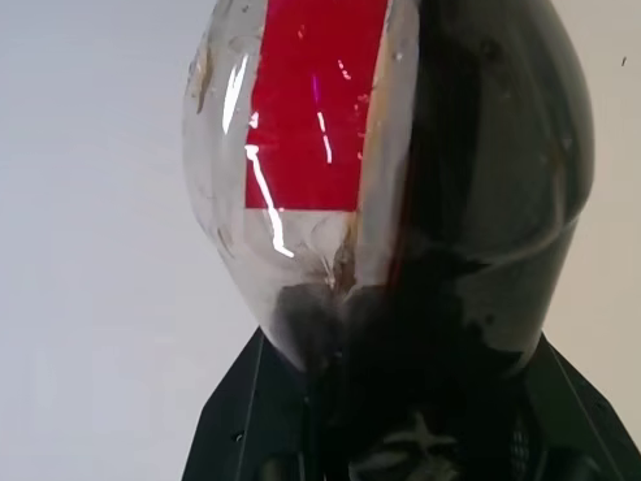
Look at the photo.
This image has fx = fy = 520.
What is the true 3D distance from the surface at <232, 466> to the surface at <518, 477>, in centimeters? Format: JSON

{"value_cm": 3.7}

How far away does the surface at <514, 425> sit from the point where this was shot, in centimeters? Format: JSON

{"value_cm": 6.8}

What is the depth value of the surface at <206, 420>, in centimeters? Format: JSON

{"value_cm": 6.6}

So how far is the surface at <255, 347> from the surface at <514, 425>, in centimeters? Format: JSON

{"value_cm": 3.7}

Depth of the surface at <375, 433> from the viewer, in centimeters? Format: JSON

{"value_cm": 6.5}

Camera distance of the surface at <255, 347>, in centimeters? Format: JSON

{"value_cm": 7.4}

